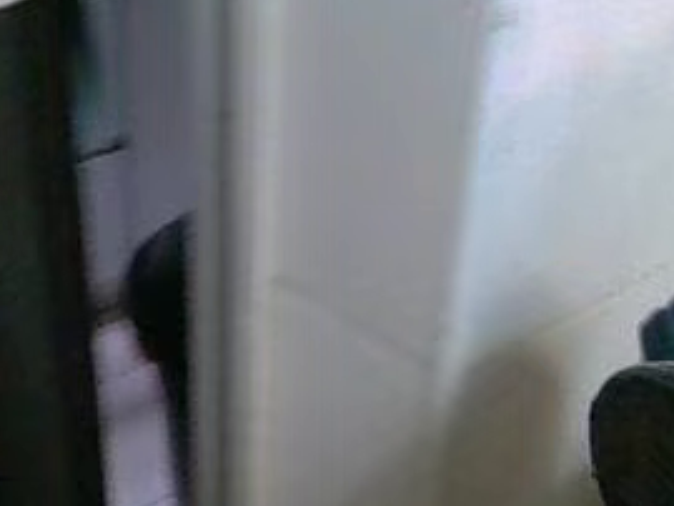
From where this photo was taken, how far away is the surface at column 447, row 149?
(a) 725 mm
(b) 461 mm
(c) 187 mm
(d) 293 mm
Answer: b
Say whether the surface at column 407, row 151 is located less than 800 mm from the camera that shot this.
(a) Yes
(b) No
Answer: a
The surface at column 13, row 53 vs the surface at column 251, row 279: is the first one farther from the camera?
(a) Yes
(b) No
Answer: b
What's the camera's distance to the surface at column 349, row 321?
(a) 546 mm
(b) 977 mm
Answer: a
